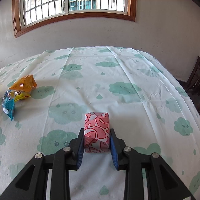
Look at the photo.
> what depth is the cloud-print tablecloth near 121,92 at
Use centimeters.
It's roughly 18.8 cm from the lens.
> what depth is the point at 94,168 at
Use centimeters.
It's roughly 9.2 cm from the lens.
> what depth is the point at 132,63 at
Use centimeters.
It's roughly 29.7 cm from the lens.
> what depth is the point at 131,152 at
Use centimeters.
It's roughly 6.9 cm from the lens.
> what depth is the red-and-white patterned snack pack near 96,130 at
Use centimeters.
It's roughly 10.2 cm from the lens.
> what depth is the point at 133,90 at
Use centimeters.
It's roughly 19.3 cm from the lens.
